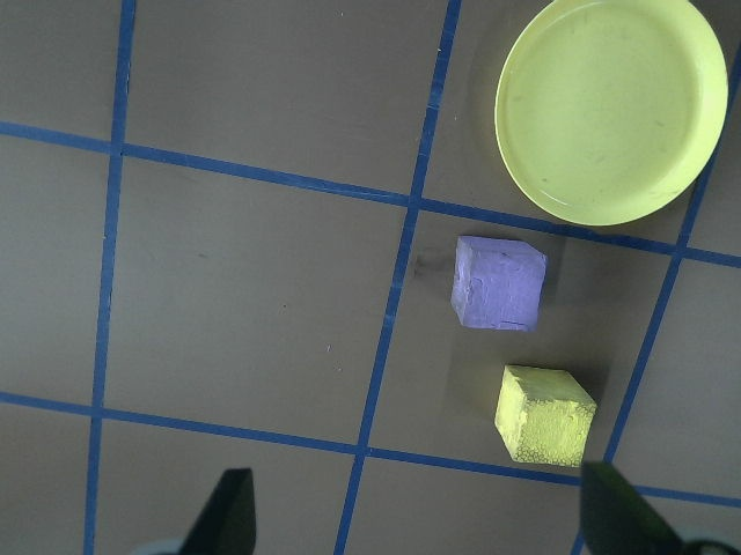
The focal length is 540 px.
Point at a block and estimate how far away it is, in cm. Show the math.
Position in the image: (544, 409)
Edges: (496, 411), (591, 421)
Size in pixels = √((591 - 496)² + (421 - 411)²) = 96 px
Physical size ≈ 8.3 cm
Depth = focal length · physical size / size in pixels = 540 · 8.3 / 96 = 46.7 cm
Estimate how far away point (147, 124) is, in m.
0.42
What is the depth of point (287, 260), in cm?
45.5
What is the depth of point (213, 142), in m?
0.43
